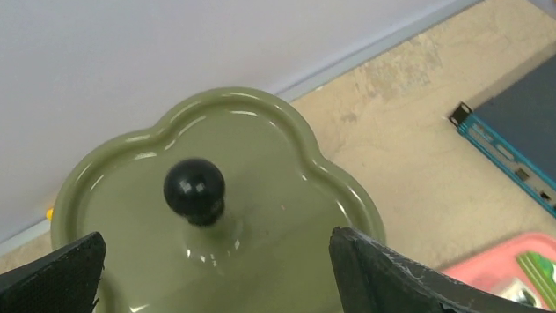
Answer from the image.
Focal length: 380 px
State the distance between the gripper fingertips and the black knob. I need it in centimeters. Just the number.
3.5
